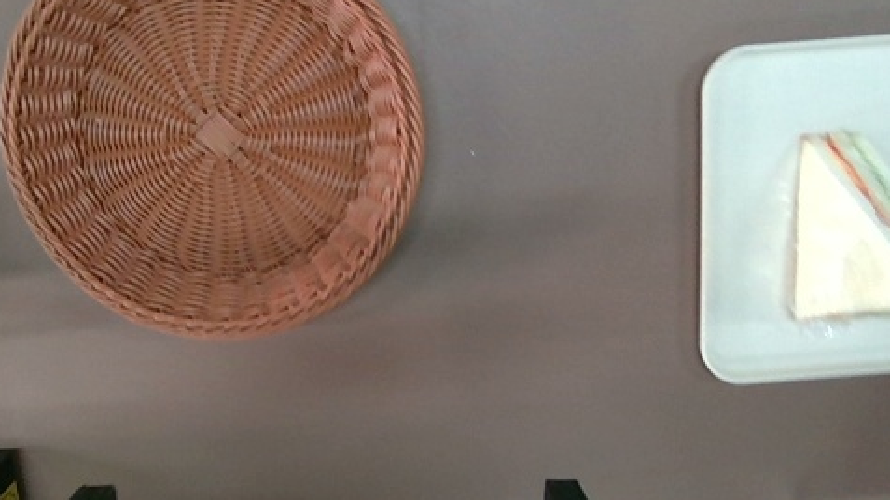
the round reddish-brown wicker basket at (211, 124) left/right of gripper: left
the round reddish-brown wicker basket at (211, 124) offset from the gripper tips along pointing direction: 40 centimeters
